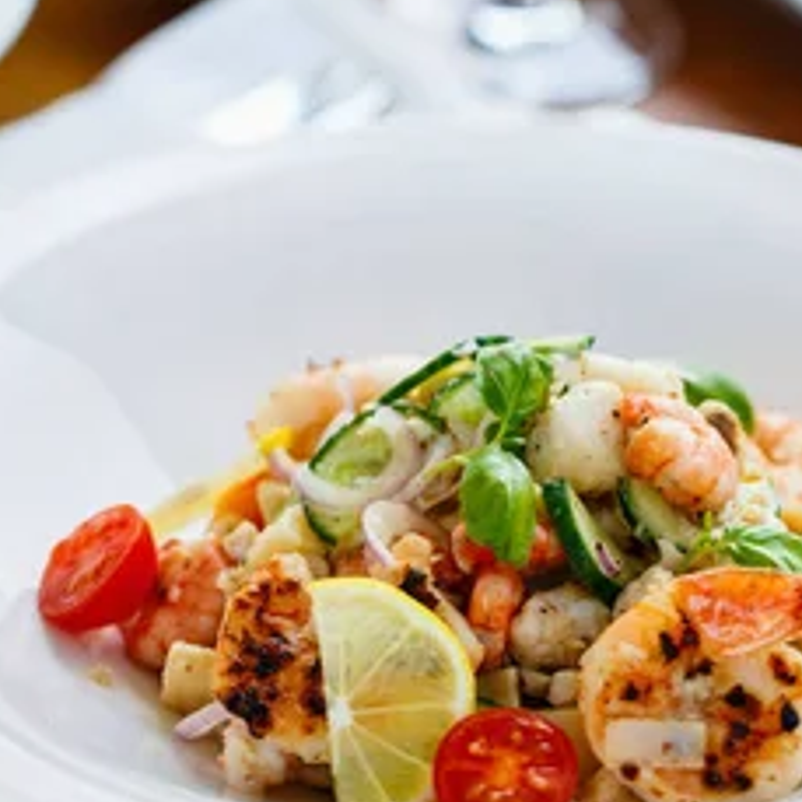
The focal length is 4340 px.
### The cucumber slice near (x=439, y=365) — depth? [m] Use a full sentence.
The cucumber slice near (x=439, y=365) lies at roughly 0.783 metres from the camera.

